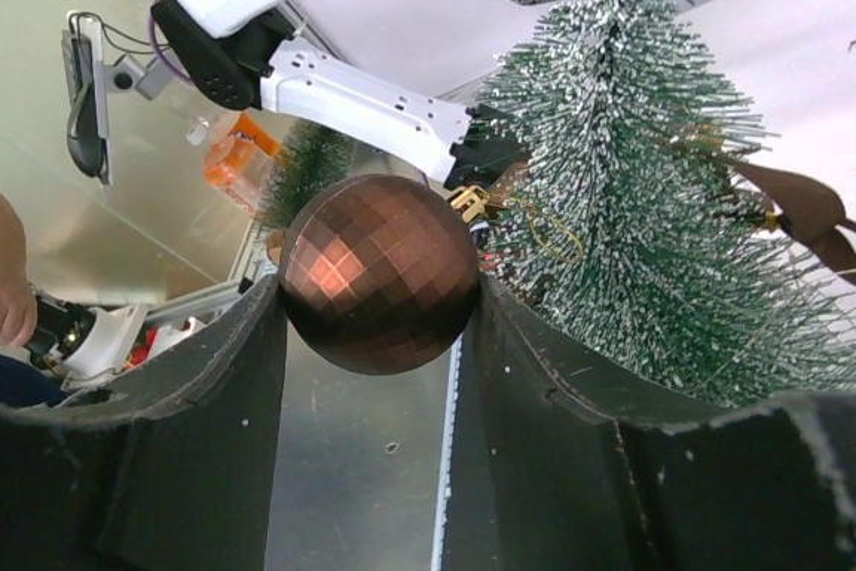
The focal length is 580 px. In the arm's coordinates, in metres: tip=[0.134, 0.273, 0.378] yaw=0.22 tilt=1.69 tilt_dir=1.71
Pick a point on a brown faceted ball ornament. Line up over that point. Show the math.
Brown faceted ball ornament: at (378, 277)
Going straight down, the gripper lands at: (382, 283)
Error right in the picture ≈ 0.010 m
Error up in the picture ≈ -0.015 m
Picture right, in the arm's axes = (cos(yaw), sin(yaw)) = (cos(0.22), sin(0.22)) = (0.976, 0.218)
Picture up, in the arm's axes = (-sin(yaw), cos(yaw)) = (-0.218, 0.976)
Move = error right × picture right + error up × picture up = 0.010 × (0.976, 0.218) + (-0.015) × (-0.218, 0.976) = (0.013, -0.012) m
Goal = tip + move = (0.134, 0.273) + (0.013, -0.012) = (0.147, 0.261) m
Distance to move = √(0.013² + (-0.012)²) = 0.018 m
Lined up before the move (within 0.02 m)? 0.018 < 0.02, so yes
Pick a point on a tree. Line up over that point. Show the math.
Tree: at (626, 222)
Going straight down, the gripper lands at: (382, 283)
Error right in the picture ≈ 0.058 m
Error up in the picture ≈ 0.039 m
Picture right, in the arm's axes = (cos(yaw), sin(yaw)) = (cos(0.22), sin(0.22)) = (0.976, 0.218)
Picture up, in the arm's axes = (-sin(yaw), cos(yaw)) = (-0.218, 0.976)
Move = error right × picture right + error up × picture up = 0.058 × (0.976, 0.218) + 0.039 × (-0.218, 0.976) = (0.048, 0.051) m
Goal = tip + move = (0.134, 0.273) + (0.048, 0.051) = (0.182, 0.324) m
Distance to move = √(0.048² + 0.051²) = 0.070 m
Lined up before the move (within 0.02 m)? 0.070 ≥ 0.02, so no
